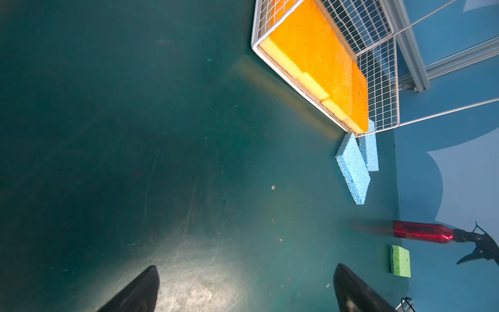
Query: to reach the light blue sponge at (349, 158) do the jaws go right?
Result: Yes.
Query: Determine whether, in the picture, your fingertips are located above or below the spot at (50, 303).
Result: Above.
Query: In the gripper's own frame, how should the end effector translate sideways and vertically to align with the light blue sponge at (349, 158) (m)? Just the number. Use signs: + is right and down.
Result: [0.20, 0.04]
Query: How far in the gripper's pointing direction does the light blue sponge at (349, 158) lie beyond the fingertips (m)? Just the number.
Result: 0.24
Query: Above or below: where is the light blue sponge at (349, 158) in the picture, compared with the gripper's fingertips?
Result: Above.
